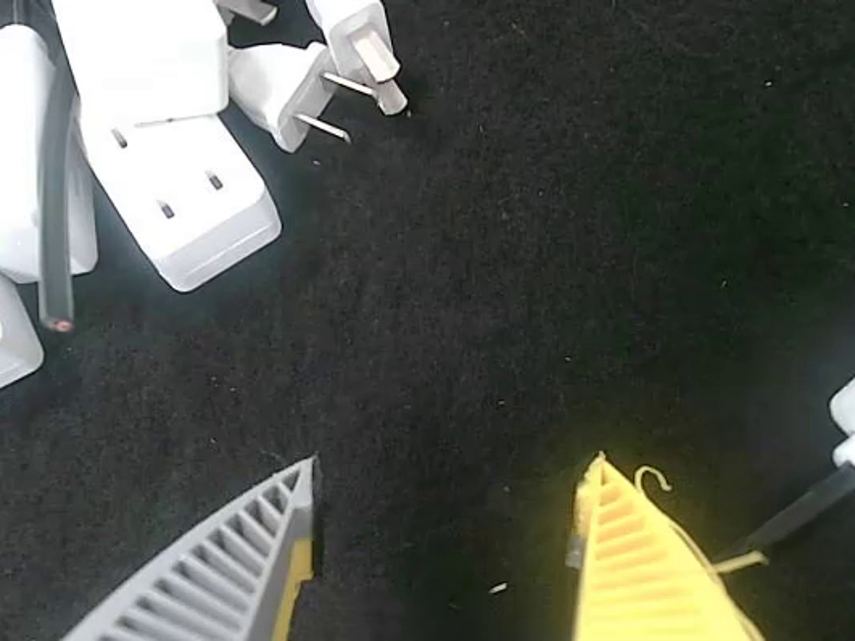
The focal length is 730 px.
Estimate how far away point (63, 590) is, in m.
0.159
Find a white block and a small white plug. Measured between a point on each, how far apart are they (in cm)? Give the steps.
White block: at (147, 57), depth ≈ 15.2 cm
Small white plug: at (279, 84), depth ≈ 17.4 cm
Difference in the image plane ≈ 2.4 cm
Depth difference = 17.4 - 15.2 = 2.2 cm
Straight-line distance = √(difference in the image plane² + depth difference²) = √(2.4² + 2.2²) = 3.3 cm
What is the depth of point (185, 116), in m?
0.164
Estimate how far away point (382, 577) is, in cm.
15.8
